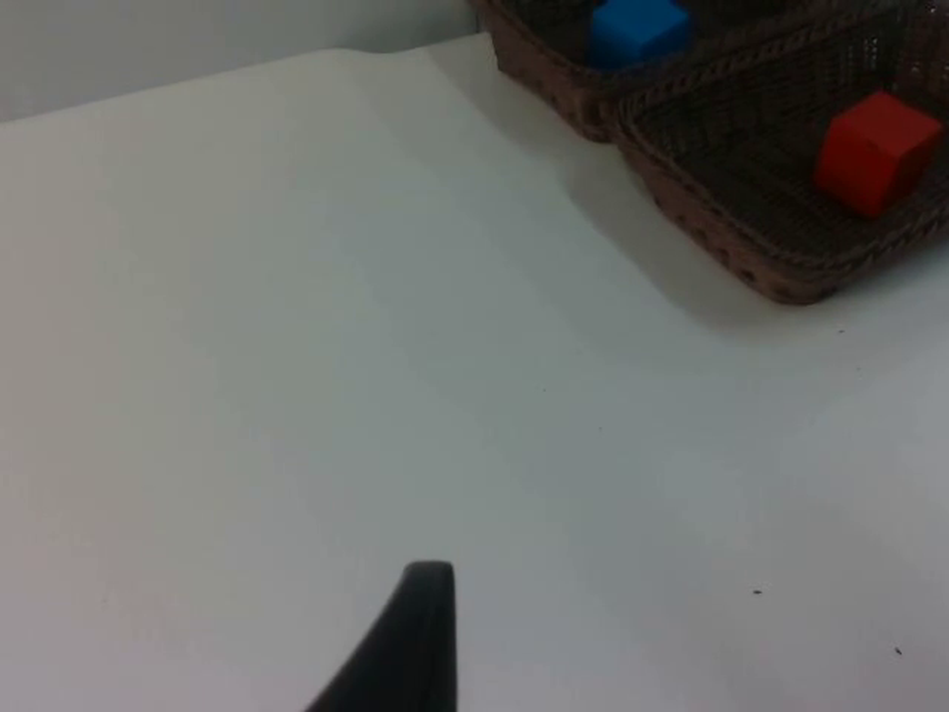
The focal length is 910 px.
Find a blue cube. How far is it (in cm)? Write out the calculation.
Location: (638, 27)
Endpoints: (589, 35), (688, 35)
Size in the image = 688 − 589 = 99 px
Actual size ≈ 6.9 cm
Depth = focal length × actual size / size in the image = 910 × 6.9 / 99 = 63.4 cm
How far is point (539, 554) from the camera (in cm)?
44.4
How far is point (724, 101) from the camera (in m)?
0.609
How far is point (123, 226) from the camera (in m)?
0.614
